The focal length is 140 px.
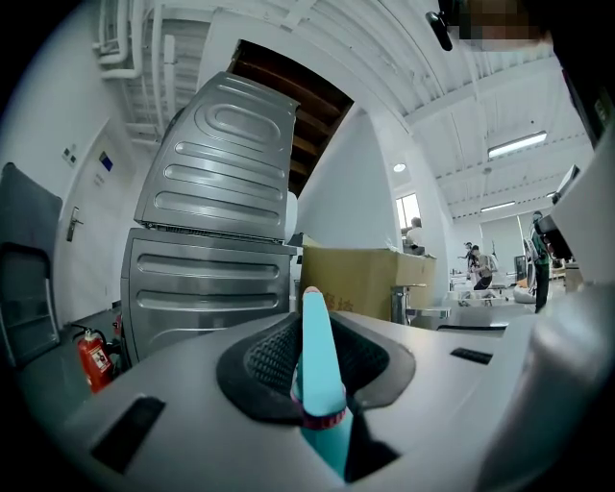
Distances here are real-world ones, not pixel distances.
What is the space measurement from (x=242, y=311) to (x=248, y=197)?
0.355 m

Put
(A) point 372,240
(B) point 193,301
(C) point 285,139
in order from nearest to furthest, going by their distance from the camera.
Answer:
(B) point 193,301 < (C) point 285,139 < (A) point 372,240

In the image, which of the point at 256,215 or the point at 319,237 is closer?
the point at 256,215

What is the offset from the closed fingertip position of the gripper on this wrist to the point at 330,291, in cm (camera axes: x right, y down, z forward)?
(7.7, 14.0, 45.3)

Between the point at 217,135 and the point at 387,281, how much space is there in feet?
2.463

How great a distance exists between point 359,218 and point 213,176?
110.0 centimetres

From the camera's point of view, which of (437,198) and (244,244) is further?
(437,198)

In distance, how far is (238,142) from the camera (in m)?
0.434

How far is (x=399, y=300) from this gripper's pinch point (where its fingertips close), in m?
0.338

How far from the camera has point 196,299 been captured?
315 millimetres

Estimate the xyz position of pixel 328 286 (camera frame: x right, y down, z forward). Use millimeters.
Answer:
(78, 177, 576)

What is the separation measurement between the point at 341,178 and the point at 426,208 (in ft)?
3.520

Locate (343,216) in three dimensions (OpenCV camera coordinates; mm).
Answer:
(332, -259, 1359)

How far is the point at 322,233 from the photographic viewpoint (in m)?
1.594

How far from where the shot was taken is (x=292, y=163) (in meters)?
1.633

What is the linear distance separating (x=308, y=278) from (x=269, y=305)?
0.932 ft

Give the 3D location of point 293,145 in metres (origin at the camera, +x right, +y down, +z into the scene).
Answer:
(-0.170, -1.082, 1.418)

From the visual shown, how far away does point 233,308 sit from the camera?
0.365 meters

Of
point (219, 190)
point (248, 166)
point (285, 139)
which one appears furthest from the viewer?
point (285, 139)

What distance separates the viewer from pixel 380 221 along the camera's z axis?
41.05 inches

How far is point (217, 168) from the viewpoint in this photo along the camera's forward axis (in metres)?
0.393

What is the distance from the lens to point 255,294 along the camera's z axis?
409 millimetres

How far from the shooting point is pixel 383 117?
119.8cm

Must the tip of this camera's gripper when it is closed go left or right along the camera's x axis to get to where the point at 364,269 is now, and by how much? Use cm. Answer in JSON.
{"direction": "right", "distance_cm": 17.6}

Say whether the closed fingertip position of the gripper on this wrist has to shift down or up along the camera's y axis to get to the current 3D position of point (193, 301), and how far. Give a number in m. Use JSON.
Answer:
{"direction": "down", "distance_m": 0.099}

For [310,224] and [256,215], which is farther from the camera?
[310,224]

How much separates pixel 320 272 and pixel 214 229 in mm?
440
